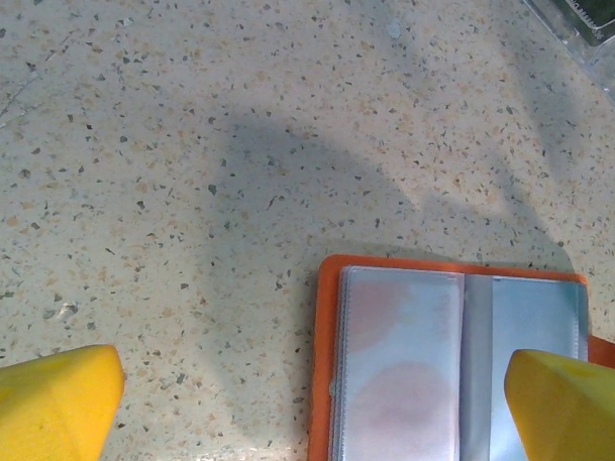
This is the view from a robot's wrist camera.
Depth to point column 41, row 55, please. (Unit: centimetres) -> It's about 14.7 cm away.
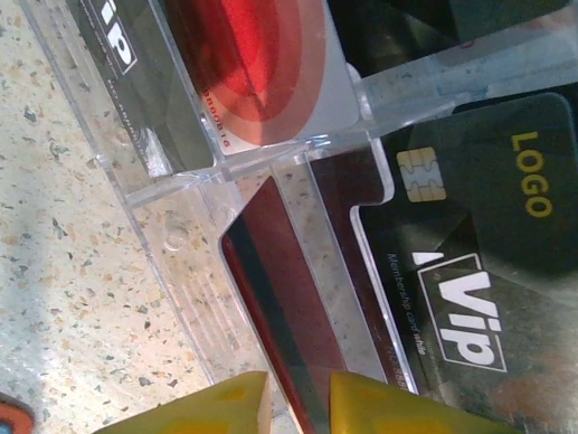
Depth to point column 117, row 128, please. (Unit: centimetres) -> It's about 13.5 cm away.
